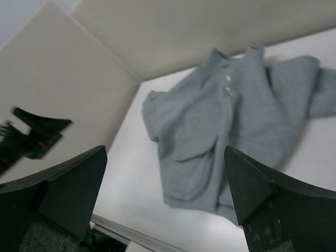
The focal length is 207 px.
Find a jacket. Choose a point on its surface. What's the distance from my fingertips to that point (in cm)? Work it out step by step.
Where the fingertips would meet: pixel (164, 151), depth ≈ 14.9 cm
Jacket: pixel (226, 131), depth ≈ 56.8 cm
Ahead = object depth - fingertip depth = 56.8 - 14.9 = 41.9 cm
Right of the fingertips ≈ 15.3 cm
Down from the fingertips ≈ 0.0 cm
Straight-line distance = √(ahead² + right² + down²) = √(41.9² + 15.3² + 0.0²) = 44.6 cm
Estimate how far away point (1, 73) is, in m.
0.726
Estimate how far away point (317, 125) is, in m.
0.482
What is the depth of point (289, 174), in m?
0.459
